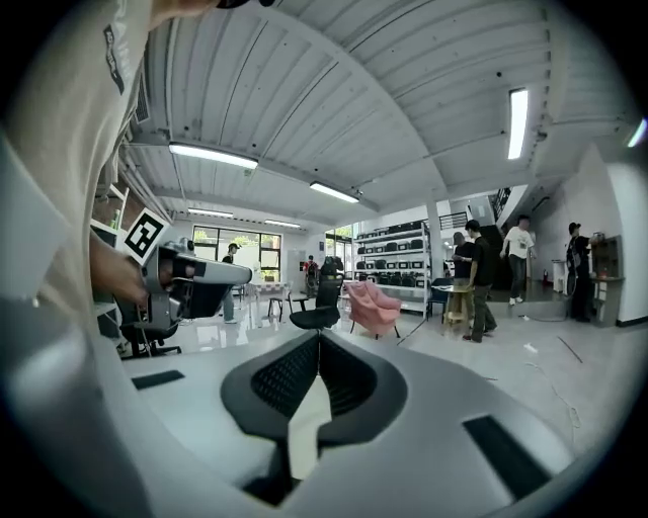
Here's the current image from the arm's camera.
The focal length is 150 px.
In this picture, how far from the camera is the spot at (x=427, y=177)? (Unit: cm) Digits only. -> 254.2
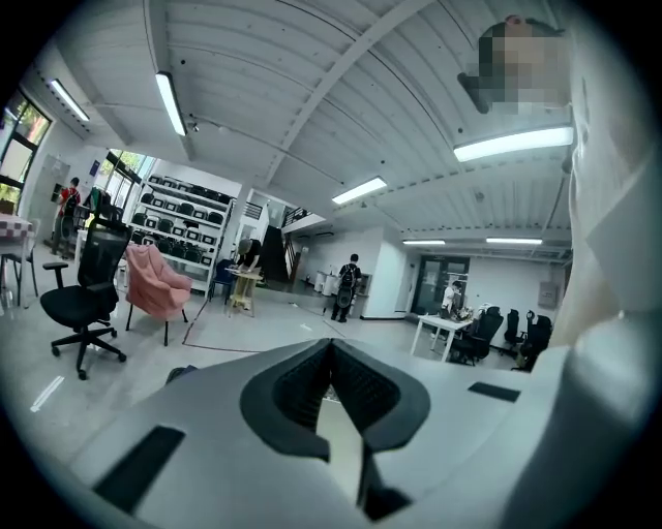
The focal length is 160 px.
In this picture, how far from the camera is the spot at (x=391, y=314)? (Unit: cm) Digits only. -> 492.5
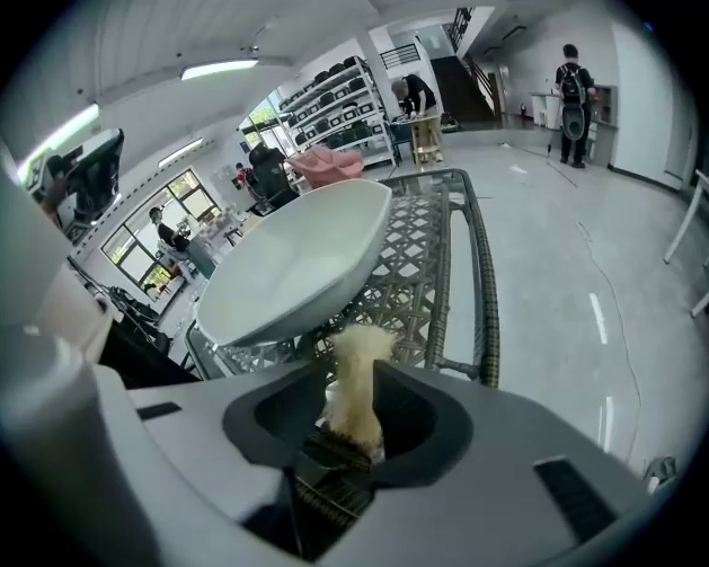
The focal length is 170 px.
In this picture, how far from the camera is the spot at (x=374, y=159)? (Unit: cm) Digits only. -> 286.0
